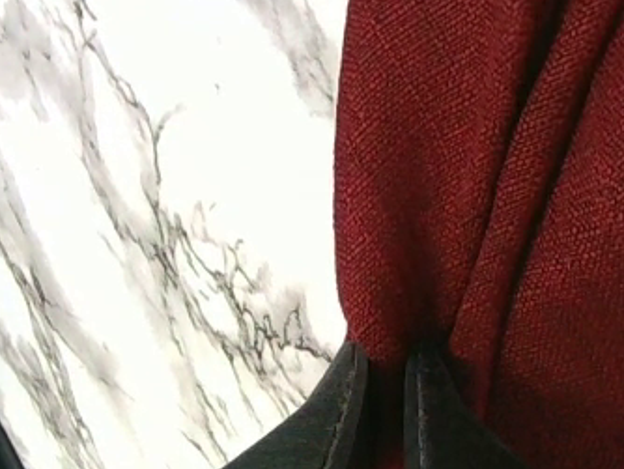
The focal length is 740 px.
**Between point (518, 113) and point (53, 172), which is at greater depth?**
point (53, 172)

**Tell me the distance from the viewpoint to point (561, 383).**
121 mm

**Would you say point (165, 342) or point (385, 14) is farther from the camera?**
point (165, 342)

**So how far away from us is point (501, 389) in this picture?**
130 mm

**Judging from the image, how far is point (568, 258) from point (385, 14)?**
50 mm

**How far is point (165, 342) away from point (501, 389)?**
131 mm

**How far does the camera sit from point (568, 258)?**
113 mm

